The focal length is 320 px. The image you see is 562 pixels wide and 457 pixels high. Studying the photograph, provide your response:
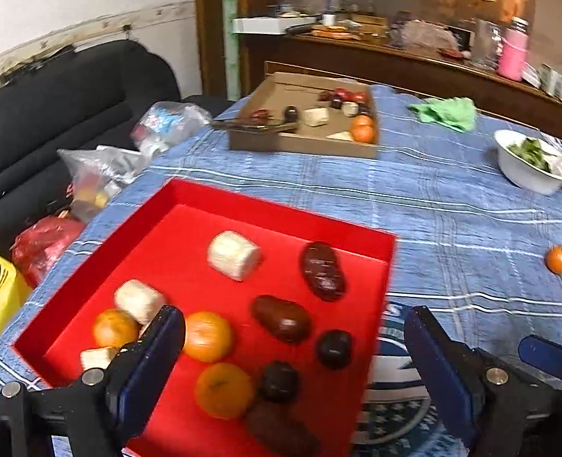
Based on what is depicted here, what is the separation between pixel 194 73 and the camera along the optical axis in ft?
4.905

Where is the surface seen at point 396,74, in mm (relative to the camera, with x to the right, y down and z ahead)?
(335, -452, 819)

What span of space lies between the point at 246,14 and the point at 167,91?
44.1 centimetres

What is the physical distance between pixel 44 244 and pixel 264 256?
0.591 meters

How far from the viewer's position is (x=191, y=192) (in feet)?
1.059

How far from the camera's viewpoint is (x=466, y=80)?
2.352 ft

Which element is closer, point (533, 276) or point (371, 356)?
point (371, 356)

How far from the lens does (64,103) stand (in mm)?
830

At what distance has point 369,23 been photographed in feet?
3.016

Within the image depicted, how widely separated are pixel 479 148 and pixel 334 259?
1.379 ft

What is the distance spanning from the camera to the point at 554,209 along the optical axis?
33.4 cm

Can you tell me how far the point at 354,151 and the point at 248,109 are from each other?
20.4 centimetres

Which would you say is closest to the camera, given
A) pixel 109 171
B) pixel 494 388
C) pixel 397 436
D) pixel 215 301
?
pixel 494 388

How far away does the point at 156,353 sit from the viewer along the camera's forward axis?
86mm

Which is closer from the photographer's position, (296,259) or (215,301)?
(215,301)

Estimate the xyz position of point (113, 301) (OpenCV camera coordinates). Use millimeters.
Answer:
(-142, 62, 240)

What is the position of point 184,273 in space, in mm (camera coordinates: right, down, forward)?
(-84, 39, 269)

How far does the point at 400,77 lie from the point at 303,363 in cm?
87.8

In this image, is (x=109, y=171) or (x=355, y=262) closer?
(x=355, y=262)

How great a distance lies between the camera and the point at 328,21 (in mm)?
941

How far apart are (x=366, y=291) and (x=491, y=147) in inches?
17.36

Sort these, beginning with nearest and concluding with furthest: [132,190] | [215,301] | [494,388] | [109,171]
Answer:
[494,388] → [215,301] → [132,190] → [109,171]

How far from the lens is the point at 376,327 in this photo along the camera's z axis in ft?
0.698
